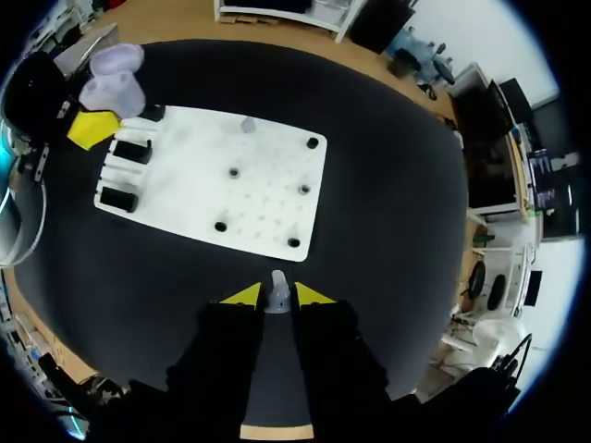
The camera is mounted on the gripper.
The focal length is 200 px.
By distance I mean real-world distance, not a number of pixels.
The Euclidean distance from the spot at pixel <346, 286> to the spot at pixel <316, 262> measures five centimetres.
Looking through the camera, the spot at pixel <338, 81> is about twenty-six centimetres away.
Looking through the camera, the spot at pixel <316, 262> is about twenty-three centimetres away.
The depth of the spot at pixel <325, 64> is twenty-six centimetres.
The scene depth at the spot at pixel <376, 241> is twenty-five centimetres.
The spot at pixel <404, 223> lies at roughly twenty-seven centimetres from the camera.
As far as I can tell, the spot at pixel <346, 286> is twenty-four centimetres from the camera.
